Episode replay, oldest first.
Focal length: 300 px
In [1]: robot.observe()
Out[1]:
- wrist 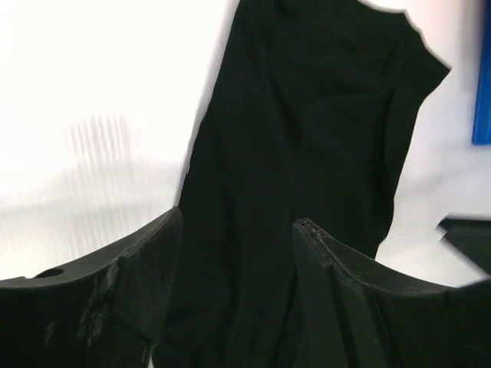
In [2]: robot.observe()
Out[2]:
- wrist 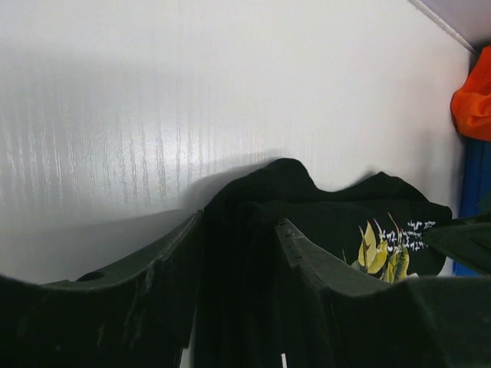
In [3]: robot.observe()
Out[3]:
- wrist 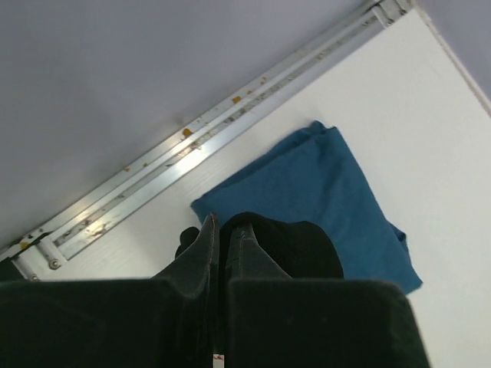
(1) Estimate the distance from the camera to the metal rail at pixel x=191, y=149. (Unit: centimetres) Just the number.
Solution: 42
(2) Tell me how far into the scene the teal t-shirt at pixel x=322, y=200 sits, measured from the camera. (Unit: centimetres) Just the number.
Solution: 40
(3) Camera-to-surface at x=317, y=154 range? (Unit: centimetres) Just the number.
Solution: 40
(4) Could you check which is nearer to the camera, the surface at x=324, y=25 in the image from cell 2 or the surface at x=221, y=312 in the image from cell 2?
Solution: surface at x=221, y=312 in the image from cell 2
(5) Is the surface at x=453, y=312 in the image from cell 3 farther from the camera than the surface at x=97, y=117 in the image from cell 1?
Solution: Yes.
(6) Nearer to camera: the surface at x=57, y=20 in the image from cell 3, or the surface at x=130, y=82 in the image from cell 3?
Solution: surface at x=57, y=20 in the image from cell 3
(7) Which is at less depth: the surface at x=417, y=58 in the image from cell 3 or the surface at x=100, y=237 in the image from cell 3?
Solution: surface at x=100, y=237 in the image from cell 3
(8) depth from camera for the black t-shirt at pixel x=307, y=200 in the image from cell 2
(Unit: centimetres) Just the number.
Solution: 19
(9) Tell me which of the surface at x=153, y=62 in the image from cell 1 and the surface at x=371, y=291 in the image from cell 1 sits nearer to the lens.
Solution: surface at x=371, y=291 in the image from cell 1
